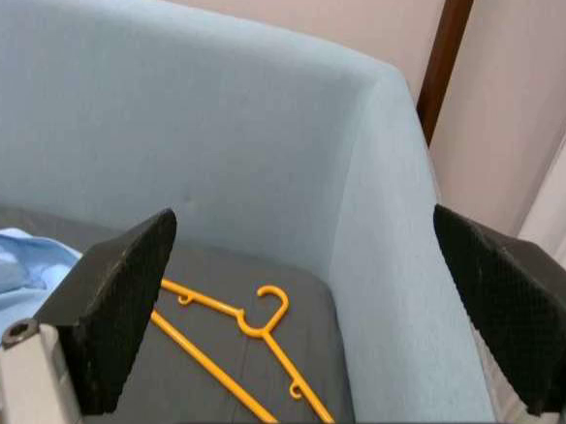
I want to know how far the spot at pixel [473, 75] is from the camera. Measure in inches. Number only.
29.9
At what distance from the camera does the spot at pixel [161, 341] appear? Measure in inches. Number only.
18.7
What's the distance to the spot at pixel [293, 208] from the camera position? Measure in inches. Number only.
27.9
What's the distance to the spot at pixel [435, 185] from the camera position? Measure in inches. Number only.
19.8
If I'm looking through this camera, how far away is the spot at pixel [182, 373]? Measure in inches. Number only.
17.7
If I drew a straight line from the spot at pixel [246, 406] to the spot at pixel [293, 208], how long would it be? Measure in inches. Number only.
14.0
